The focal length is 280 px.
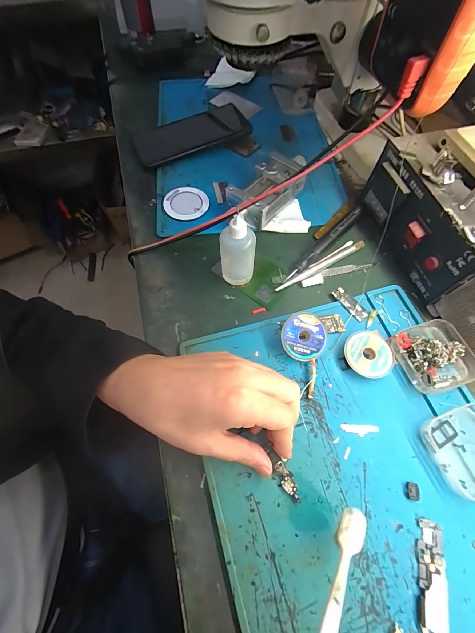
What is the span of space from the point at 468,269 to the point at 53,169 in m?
1.457

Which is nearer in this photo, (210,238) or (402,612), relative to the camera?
(402,612)

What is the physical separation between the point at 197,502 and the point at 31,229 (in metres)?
1.323

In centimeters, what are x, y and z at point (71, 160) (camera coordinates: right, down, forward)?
(-70.1, -66.1, 117.9)

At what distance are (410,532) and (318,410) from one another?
10.7cm

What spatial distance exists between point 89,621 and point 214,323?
405 millimetres

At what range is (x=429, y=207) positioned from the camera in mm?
260

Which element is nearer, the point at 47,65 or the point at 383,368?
the point at 383,368

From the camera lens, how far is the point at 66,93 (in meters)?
0.820

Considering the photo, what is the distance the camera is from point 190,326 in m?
0.291

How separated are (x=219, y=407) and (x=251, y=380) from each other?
3.0 cm

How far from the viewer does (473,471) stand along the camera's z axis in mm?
228

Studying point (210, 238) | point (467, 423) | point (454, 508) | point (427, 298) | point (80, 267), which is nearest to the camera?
point (454, 508)

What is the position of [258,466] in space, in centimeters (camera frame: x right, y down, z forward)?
(1.6, 11.8, 21.9)

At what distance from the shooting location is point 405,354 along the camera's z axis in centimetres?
26.5

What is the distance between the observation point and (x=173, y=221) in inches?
13.73

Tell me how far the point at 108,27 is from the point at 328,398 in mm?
885

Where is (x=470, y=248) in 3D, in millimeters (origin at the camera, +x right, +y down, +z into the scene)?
(193, -57, 231)

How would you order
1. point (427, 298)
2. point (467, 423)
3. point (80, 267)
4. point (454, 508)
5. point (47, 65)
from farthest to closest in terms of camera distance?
point (80, 267) → point (47, 65) → point (427, 298) → point (467, 423) → point (454, 508)

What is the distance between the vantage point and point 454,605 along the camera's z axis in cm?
19.5

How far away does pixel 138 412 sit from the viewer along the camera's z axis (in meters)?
0.199

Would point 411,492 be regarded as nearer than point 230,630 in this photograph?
No

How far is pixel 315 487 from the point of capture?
0.742 ft
